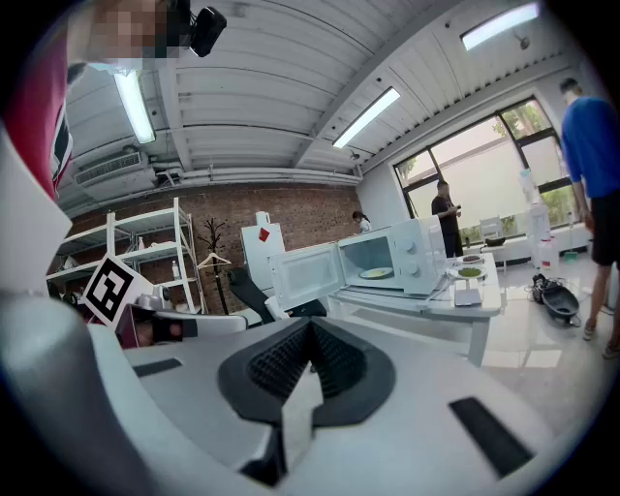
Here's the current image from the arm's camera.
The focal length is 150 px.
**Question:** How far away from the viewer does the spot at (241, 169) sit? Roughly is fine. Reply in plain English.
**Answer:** As far as I can tell, the spot at (241, 169) is 1.9 meters from the camera.

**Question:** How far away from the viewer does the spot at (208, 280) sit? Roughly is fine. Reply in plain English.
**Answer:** As far as I can tell, the spot at (208, 280) is 1.7 meters from the camera.

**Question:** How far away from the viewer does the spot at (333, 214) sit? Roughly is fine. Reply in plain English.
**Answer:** As far as I can tell, the spot at (333, 214) is 3.1 meters from the camera.

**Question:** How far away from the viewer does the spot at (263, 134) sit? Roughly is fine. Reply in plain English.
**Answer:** As far as I can tell, the spot at (263, 134) is 1.7 meters from the camera.

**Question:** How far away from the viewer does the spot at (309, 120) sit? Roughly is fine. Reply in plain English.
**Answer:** As far as I can tell, the spot at (309, 120) is 1.6 meters from the camera.

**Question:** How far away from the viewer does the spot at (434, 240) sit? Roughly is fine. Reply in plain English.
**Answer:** As far as I can tell, the spot at (434, 240) is 0.4 meters from the camera.

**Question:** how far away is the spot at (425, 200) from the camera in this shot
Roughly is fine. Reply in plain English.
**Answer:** From the viewpoint of this photo, the spot at (425, 200) is 2.3 meters away.

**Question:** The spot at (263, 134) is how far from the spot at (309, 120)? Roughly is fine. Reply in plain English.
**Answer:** The straight-line distance between the spot at (309, 120) and the spot at (263, 134) is 0.6 meters.

